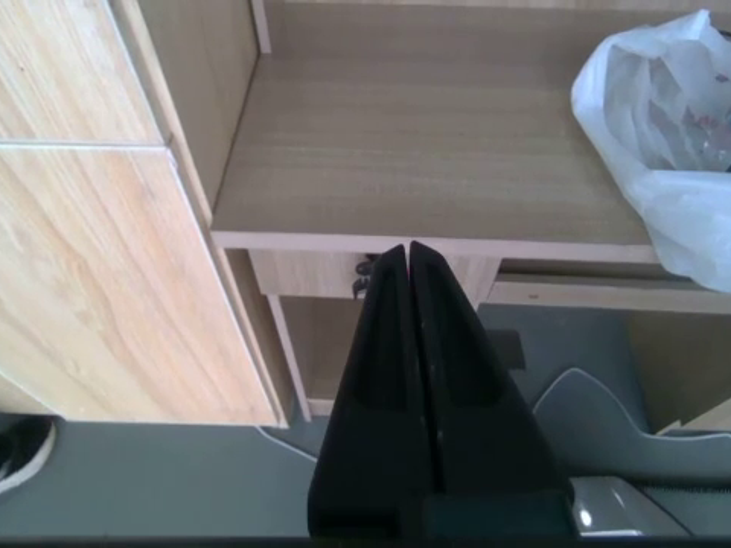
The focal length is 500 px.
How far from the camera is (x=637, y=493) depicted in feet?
3.43

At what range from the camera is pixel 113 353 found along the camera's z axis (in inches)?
31.96

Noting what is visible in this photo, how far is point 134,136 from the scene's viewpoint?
1.483 feet

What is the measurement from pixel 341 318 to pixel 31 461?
0.76 m

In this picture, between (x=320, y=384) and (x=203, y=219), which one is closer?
(x=203, y=219)

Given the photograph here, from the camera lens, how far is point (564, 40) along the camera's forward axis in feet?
2.59

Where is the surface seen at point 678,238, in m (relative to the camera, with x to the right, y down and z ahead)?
(0.315, -0.036, 0.522)

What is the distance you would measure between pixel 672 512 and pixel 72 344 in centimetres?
120.8

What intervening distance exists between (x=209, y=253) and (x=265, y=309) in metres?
0.22

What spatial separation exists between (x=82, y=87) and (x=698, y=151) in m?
0.68

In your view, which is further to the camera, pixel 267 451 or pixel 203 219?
pixel 267 451

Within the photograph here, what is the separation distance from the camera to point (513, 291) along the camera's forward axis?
655 mm

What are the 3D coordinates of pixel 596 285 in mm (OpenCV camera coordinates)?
(289, 15, 647)

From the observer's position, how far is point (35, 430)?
3.778 feet

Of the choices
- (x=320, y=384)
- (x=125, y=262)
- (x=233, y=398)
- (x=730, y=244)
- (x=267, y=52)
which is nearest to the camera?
(x=730, y=244)

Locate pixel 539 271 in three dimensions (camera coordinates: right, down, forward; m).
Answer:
(0.222, -0.002, 0.658)

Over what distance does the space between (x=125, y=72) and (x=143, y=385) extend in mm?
660

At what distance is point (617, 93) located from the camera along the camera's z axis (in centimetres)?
66.9

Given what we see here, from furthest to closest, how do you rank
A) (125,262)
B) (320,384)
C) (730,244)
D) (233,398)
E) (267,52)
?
(320,384), (233,398), (267,52), (125,262), (730,244)

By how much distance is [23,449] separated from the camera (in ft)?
3.67

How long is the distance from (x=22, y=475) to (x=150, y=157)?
1.00 metres

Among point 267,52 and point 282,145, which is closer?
point 282,145

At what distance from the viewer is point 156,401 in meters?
0.97
